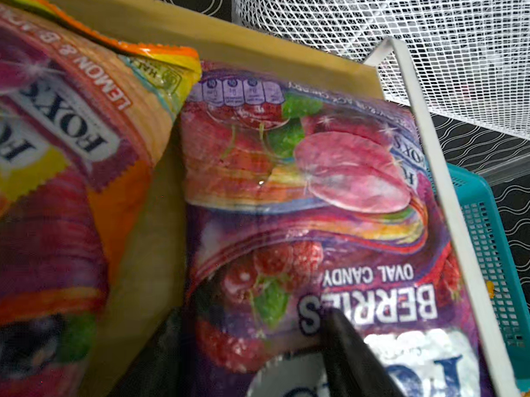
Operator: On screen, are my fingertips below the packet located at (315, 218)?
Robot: yes
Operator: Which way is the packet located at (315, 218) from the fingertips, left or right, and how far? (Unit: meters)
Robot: right 0.021 m
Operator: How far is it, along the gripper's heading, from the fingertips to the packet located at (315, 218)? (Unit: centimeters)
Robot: 2.0 cm
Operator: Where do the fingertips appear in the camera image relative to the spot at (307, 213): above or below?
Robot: below
